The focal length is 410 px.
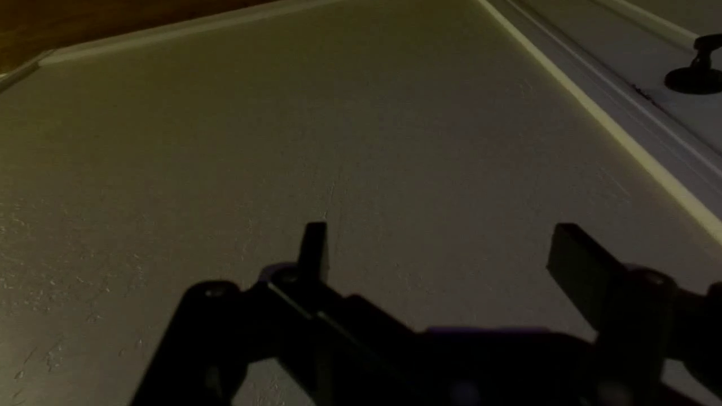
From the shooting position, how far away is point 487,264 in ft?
1.186

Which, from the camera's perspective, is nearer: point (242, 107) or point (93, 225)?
point (93, 225)

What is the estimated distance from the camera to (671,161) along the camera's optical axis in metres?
0.402

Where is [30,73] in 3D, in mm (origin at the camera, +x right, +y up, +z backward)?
(-1008, 399, -1253)

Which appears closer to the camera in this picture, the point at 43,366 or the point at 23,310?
the point at 43,366

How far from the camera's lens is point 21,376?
363mm

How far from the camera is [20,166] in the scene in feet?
2.352

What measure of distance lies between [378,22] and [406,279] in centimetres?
80.7

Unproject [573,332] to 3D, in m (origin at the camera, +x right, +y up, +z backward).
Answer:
(0.151, -0.092, -0.298)

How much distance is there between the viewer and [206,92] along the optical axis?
836 millimetres

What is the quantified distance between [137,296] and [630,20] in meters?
0.852

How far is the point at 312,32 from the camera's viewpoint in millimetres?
1022

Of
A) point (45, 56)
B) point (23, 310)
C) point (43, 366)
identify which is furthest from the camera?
point (45, 56)

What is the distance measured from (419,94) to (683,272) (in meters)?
0.426

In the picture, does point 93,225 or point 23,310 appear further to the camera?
point 93,225

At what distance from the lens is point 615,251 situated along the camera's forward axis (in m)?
0.346

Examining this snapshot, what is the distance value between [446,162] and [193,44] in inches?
37.76

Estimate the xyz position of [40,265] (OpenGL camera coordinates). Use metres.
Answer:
(-0.376, -0.071, -0.483)

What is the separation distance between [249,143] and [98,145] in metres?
0.309

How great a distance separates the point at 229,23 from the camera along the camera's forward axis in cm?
126.3

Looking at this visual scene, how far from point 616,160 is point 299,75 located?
0.577 meters

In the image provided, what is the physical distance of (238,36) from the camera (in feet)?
3.729

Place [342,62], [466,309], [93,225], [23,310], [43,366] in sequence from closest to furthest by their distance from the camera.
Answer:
[466,309] → [43,366] → [23,310] → [93,225] → [342,62]
